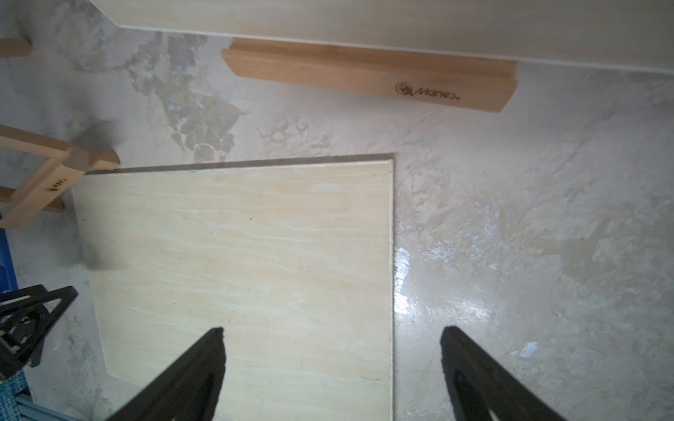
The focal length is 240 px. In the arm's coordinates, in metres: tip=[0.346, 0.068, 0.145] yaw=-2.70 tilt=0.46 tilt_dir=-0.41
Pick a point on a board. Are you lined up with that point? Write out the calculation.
Board: pixel (256, 252)
Going straight down, the gripper lands at: (378, 251)
Gap right in the image ≈ -0.131 m
Gap up in the image ≈ -0.013 m
Image right, in the arm's axes = (cos(yaw), sin(yaw)) = (cos(-2.70), sin(-2.70)) = (-0.904, -0.427)
Image up, in the arm's axes = (-sin(yaw), cos(yaw)) = (0.427, -0.904)
Move = gap right × image right + gap up × image up = -0.131 × (-0.904, -0.427) + (-0.013) × (0.427, -0.904) = (0.113, 0.068) m
Target = tip + move = (0.346, 0.068) + (0.113, 0.068) = (0.459, 0.136) m
Distance to move = √(0.113² + 0.068²) = 0.132 m
Lined up (within 0.02 m)? 0.132 ≥ 0.02, so no
